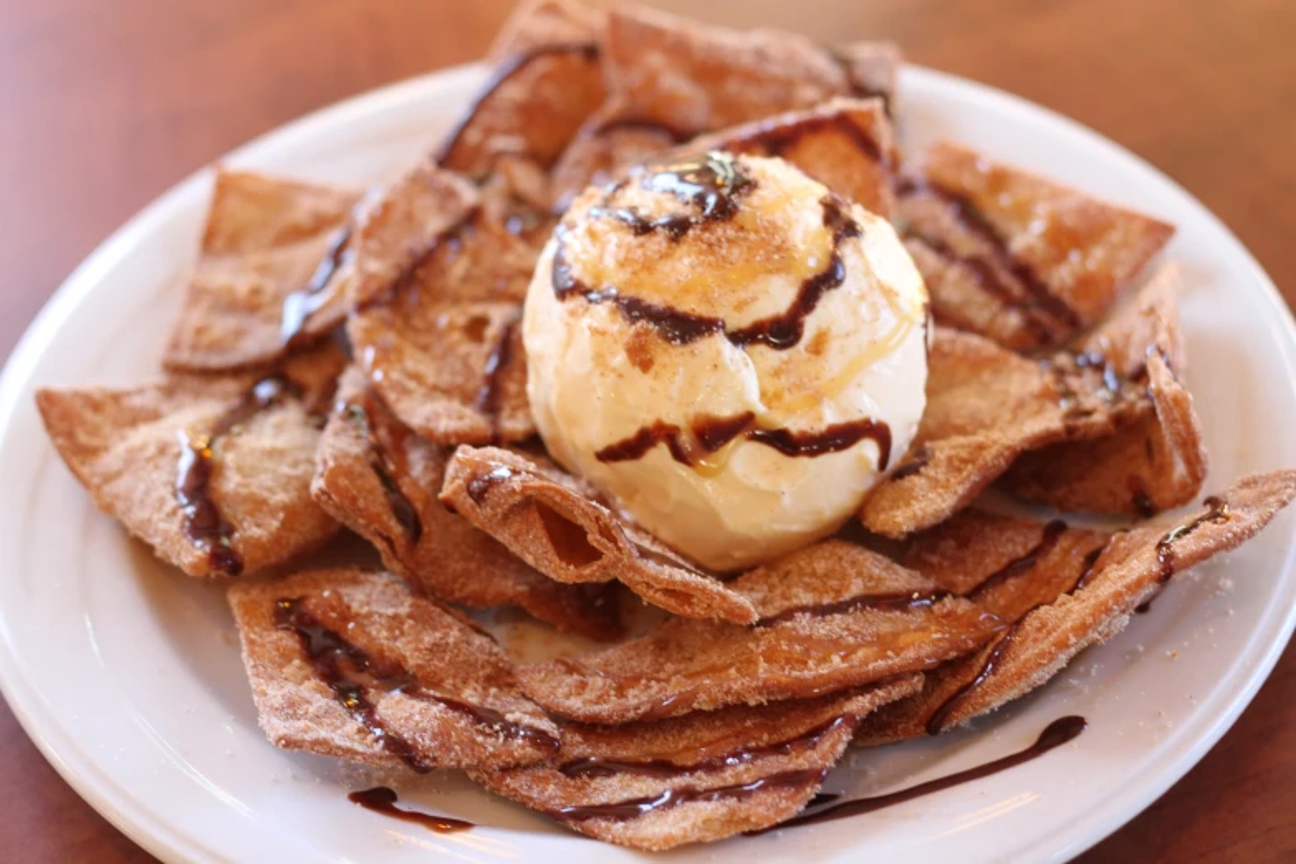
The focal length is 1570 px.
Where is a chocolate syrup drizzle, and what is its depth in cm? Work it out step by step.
Position in the image: (998, 765)
Endpoints: (753, 831), (1084, 725)
Size in the image = √((1084 − 753)² + (831 − 725)²) = 348 px
Physical size ≈ 5.3 cm
Distance from the camera = focal length × physical size ÷ size in the image = 1570 × 5.3 ÷ 348 = 23.9 cm
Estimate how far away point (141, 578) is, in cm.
27.8
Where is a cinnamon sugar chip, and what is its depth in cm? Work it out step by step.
Position in the image: (780, 649)
Endpoints: (532, 696), (988, 613)
Size in the image = √((988 − 532)² + (696 − 613)²) = 463 px
Physical size ≈ 7.5 cm
Distance from the camera = focal length × physical size ÷ size in the image = 1570 × 7.5 ÷ 463 = 25.4 cm
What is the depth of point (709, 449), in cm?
26.1
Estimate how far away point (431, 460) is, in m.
0.283
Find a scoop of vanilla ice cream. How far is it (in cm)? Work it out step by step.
Position in the image: (725, 355)
Endpoints: (573, 209), (871, 487)
Size in the image = √((871 − 573)² + (487 − 209)²) = 408 px
Physical size ≈ 6.9 cm
Distance from the camera = focal length × physical size ÷ size in the image = 1570 × 6.9 ÷ 408 = 26.6 cm
